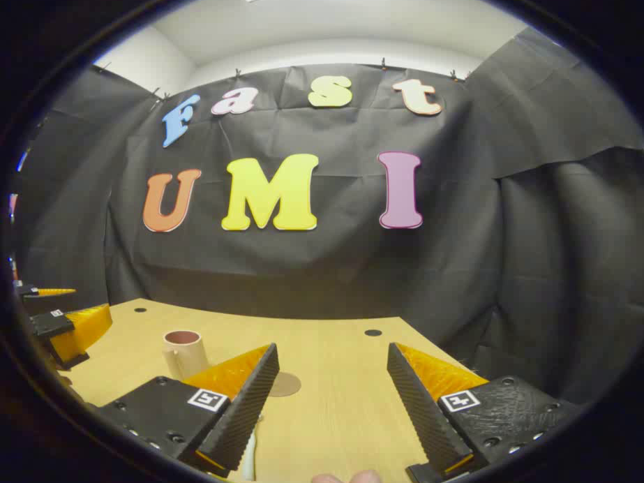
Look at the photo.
Prompt: Is the surface at (228, 327) more remote from the camera than the surface at (290, 179)? True or false?
Response: false

Prompt: Nearer to camera: the surface at (388, 380), or the surface at (205, 329)?
Response: the surface at (388, 380)

Prompt: Distance of the surface at (439, 325) from the lens?
Response: 0.672 m

Prompt: How far off is the surface at (239, 101) from the surface at (290, 179)?
Response: 0.674 m

Prompt: Tell me the distance between the surface at (439, 325) and the surface at (205, 329).
Response: 0.788 m

Prompt: Compute the depth of the surface at (239, 101) in camera coordinates.
Response: 0.897 m

Prompt: Estimate depth: the surface at (372, 130).
Response: 0.794 m

